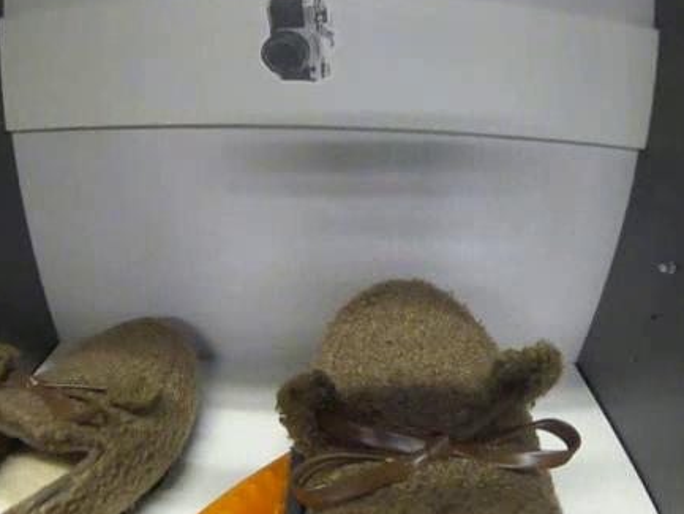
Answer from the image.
the pale back panel at [327, 65] to the point at [631, 358] dist (centimetres)	22
depth to the point at [199, 21] (centimetres)	20
greater camera distance (the point at [441, 3], the point at [202, 253])	point at [202, 253]
nearest pick (the point at [111, 282], the point at [288, 54])	point at [288, 54]
Euclidean the point at [288, 54]–the point at [212, 60] (centimetres)	3
spatial distance the point at [199, 21] to the point at [111, 282] (centimetres)	16
